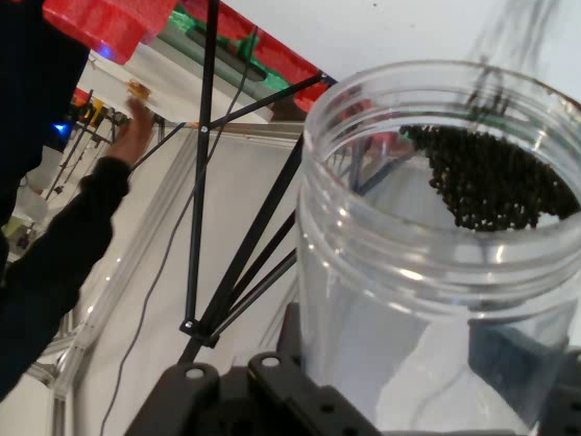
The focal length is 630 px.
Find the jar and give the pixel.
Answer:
[441,275]

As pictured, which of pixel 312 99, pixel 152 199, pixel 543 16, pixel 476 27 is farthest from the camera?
pixel 152 199

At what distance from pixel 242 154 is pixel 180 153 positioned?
1.16 meters

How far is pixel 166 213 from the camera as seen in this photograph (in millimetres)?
3101

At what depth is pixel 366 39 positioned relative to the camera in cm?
62.0

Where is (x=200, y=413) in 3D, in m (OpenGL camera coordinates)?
(-0.018, -0.039, -0.125)

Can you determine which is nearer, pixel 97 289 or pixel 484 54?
pixel 484 54

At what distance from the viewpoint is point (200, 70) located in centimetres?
130.6

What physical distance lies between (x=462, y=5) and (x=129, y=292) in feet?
9.46

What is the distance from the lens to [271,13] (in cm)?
69.3

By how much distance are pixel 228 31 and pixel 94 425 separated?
2.29m

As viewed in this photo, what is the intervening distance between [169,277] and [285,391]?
250.8 cm

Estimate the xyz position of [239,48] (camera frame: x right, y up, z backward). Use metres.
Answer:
(-0.091, 0.302, -1.127)

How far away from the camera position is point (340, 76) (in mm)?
777

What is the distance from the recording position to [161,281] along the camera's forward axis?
8.719ft

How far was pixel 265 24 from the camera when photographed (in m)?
0.74

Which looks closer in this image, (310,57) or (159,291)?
(310,57)

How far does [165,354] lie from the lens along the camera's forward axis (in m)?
2.24
